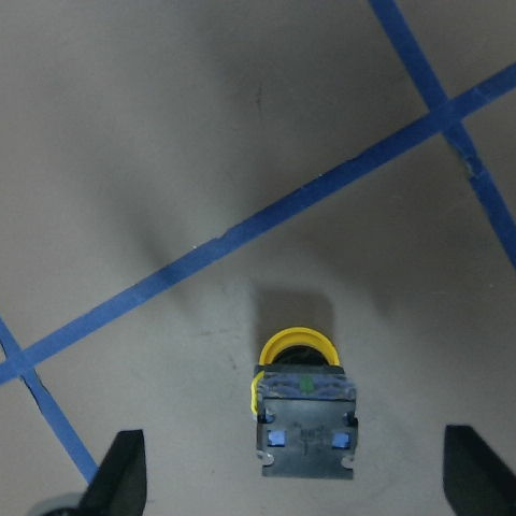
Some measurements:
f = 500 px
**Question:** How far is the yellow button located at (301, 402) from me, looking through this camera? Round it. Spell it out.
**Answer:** eighteen centimetres

